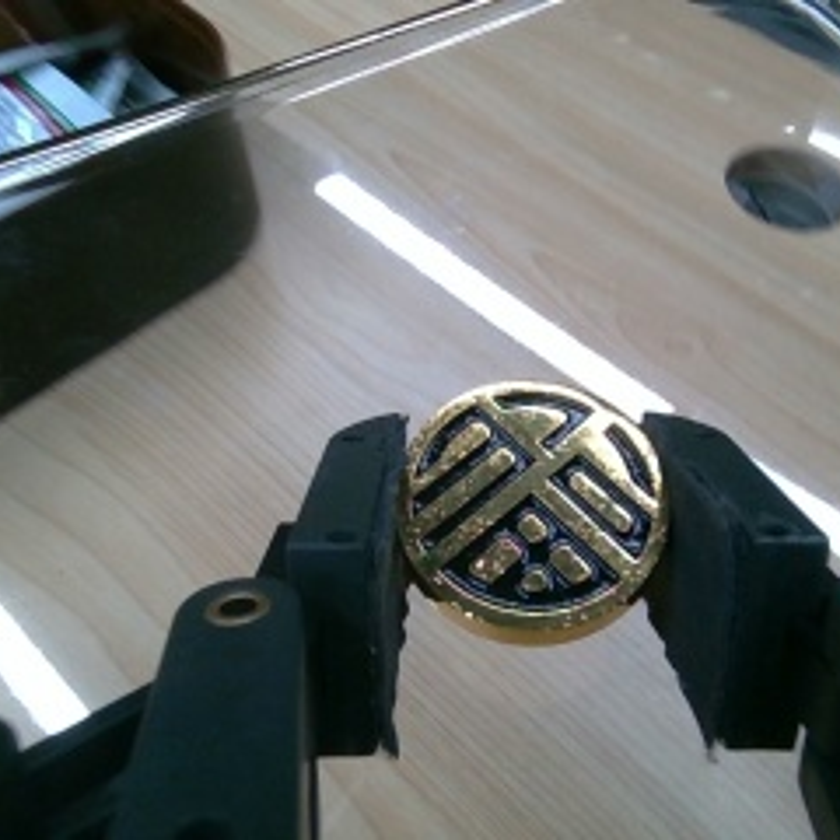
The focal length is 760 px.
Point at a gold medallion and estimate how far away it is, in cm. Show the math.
Pixel: (533, 516)
Edge pixels: (533, 386), (533, 642)
Apparent size = 642 - 386 = 256 px
Real size: about 3.2 cm
Distance = focal length * real size / apparent size = 760 * 3.2 / 256 = 9.5 cm
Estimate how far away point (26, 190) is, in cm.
19.9
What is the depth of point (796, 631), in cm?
7.3
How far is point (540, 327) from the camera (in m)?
0.26
